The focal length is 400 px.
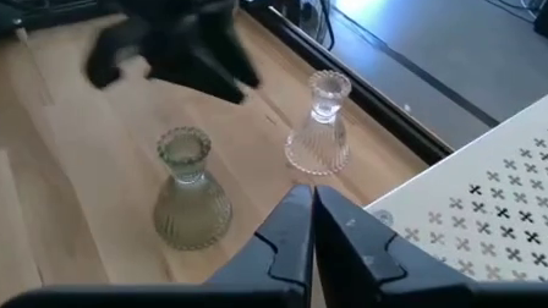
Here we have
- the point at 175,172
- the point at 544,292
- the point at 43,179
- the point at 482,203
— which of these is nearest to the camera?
the point at 544,292

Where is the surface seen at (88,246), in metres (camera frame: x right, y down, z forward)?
(-0.151, 0.075, 0.329)

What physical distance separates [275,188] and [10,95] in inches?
12.64

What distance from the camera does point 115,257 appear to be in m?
0.324

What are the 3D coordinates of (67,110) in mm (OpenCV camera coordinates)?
(-227, -48, 437)

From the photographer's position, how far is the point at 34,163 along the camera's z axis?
383 millimetres

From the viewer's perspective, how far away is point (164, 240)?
337 mm

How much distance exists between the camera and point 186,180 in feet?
0.998

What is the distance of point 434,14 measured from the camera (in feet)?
8.279

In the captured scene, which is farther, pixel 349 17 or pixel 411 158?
pixel 349 17

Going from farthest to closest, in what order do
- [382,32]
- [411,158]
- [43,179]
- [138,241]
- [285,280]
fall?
[382,32], [411,158], [43,179], [138,241], [285,280]

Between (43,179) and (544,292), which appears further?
(43,179)

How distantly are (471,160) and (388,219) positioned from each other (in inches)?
2.71

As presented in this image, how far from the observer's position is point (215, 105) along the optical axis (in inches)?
18.10

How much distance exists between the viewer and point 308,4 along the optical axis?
173.8 cm

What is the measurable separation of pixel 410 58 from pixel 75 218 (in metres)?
2.100

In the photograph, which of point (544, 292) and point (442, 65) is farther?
point (442, 65)

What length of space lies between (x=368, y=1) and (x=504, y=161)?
262.1 cm

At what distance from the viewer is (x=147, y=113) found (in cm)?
44.3

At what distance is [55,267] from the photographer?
0.315 metres

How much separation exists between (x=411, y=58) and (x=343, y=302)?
2.264 metres

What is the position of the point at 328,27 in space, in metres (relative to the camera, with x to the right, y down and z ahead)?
(0.279, -0.649, 1.986)

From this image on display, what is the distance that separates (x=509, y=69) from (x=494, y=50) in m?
0.190
